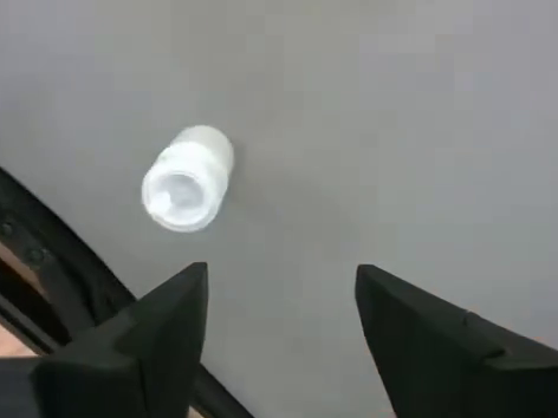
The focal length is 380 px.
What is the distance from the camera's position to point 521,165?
0.206m

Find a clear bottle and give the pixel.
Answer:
(187, 178)

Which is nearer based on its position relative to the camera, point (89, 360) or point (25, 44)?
point (89, 360)

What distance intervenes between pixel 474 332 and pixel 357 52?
0.144 meters

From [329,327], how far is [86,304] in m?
0.147

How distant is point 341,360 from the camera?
0.262 meters

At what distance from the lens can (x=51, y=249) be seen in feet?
0.632

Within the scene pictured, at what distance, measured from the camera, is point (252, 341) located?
253 millimetres

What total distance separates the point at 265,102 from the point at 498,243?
155 mm

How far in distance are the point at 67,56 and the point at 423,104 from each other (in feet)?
0.560

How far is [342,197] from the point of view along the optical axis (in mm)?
210

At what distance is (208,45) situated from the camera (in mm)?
173

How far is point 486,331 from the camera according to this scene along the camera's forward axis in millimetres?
70

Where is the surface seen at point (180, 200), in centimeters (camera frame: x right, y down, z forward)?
(-3.8, -0.3, 14.4)

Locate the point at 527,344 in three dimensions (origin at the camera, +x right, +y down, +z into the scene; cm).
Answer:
(4.1, 2.2, 6.5)

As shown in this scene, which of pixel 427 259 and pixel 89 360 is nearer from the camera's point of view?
pixel 89 360

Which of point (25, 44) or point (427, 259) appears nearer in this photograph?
point (25, 44)

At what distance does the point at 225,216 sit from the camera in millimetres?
212
